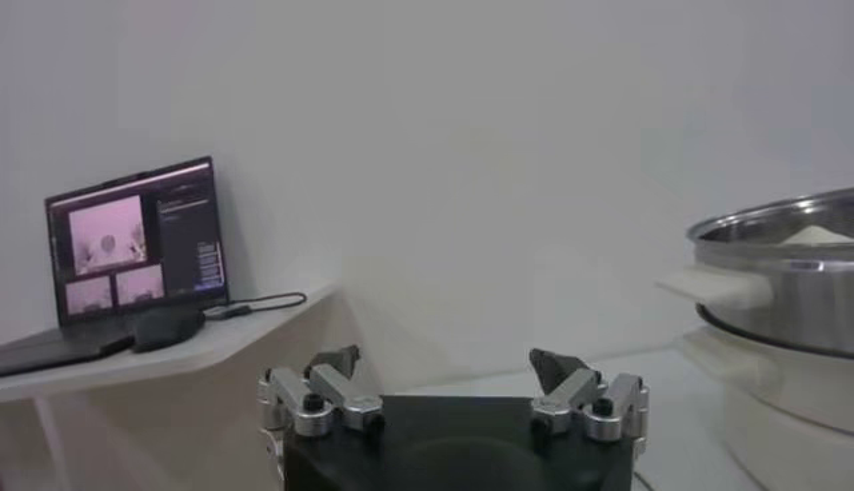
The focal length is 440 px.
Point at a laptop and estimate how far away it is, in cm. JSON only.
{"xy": [138, 256], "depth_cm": 78.9}
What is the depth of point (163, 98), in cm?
79.1
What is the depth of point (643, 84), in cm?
64.2
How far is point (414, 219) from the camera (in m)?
0.73
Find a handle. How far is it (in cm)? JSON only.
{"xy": [718, 287], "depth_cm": 33.0}
